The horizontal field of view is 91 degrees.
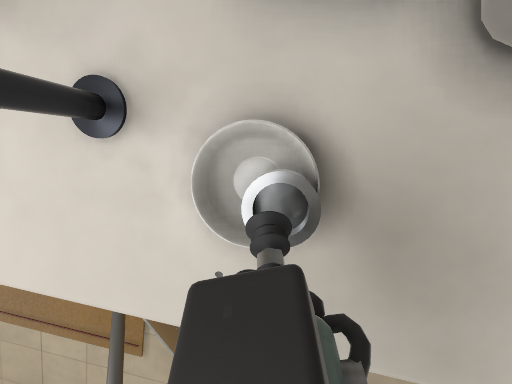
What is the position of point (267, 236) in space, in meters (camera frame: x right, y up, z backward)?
(0.005, -0.021, -0.117)

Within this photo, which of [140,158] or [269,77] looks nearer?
[269,77]

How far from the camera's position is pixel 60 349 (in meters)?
1.49

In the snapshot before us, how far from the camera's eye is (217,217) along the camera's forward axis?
0.699ft

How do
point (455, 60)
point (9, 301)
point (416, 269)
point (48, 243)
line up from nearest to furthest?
1. point (455, 60)
2. point (416, 269)
3. point (48, 243)
4. point (9, 301)

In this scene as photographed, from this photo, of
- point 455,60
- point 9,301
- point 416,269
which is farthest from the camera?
point 9,301

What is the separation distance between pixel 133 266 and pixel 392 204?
0.26 meters

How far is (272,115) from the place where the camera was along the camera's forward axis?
0.21m

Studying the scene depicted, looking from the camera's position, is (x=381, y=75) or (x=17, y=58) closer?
(x=381, y=75)

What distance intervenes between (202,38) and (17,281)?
332 mm

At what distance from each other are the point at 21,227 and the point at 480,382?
1.590 ft

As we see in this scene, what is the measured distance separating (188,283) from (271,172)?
157mm

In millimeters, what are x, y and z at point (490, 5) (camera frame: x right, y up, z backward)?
(143, 114, -153)

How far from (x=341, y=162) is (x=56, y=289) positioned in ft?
1.09

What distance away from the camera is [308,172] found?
0.641ft

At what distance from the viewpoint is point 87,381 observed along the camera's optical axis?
1510 mm

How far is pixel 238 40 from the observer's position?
207mm

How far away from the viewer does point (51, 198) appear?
259 mm

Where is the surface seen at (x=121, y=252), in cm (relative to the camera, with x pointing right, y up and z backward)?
(-13.9, -6.3, -26.0)

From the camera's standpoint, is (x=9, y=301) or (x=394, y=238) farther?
(x=9, y=301)

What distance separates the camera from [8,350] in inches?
61.04

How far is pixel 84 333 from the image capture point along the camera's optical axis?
1411 mm

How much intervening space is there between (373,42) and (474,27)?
70 mm
